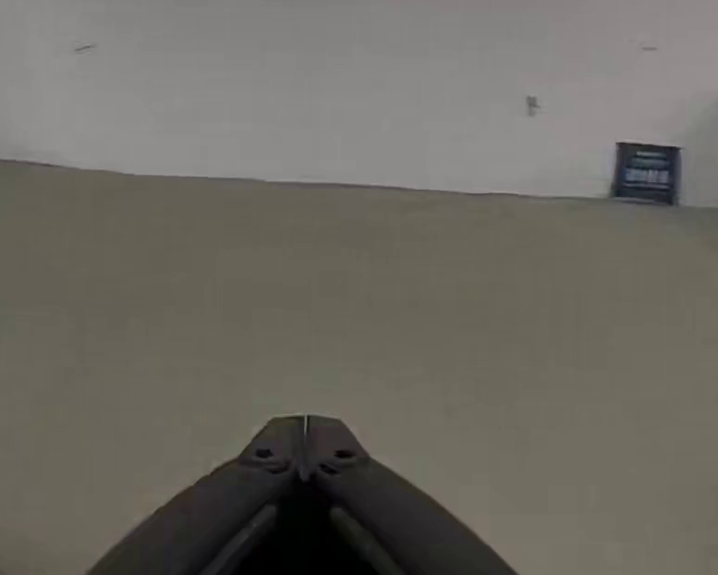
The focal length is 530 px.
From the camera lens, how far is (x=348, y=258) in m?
0.674

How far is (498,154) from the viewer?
3.495ft

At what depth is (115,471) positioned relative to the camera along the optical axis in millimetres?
313

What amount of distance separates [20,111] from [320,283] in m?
0.954

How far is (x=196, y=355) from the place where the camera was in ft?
1.454

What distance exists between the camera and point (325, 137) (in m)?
1.052

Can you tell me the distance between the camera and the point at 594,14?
0.932 m

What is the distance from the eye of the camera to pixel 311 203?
0.898m

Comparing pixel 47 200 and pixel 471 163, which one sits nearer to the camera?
pixel 47 200

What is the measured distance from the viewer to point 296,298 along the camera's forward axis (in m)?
0.561

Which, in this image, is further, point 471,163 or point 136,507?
point 471,163

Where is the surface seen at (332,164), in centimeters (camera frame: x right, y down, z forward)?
(-5.5, -25.7, 107.7)

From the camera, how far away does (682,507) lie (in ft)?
1.021

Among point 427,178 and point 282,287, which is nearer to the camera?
point 282,287

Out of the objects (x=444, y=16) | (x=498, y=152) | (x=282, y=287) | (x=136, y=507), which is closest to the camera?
(x=136, y=507)

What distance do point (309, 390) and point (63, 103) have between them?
1.000 m

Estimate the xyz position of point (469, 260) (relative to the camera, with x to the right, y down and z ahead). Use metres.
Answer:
(0.148, -0.034, 0.694)

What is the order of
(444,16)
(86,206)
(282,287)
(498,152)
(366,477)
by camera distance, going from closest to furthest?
(366,477) → (282,287) → (86,206) → (444,16) → (498,152)

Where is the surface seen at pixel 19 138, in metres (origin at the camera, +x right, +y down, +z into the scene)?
(-0.819, -0.333, 1.052)

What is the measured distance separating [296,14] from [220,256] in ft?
1.930

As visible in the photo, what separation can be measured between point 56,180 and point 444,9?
2.782 feet

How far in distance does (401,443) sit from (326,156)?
80.1cm

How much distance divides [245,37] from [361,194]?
405mm
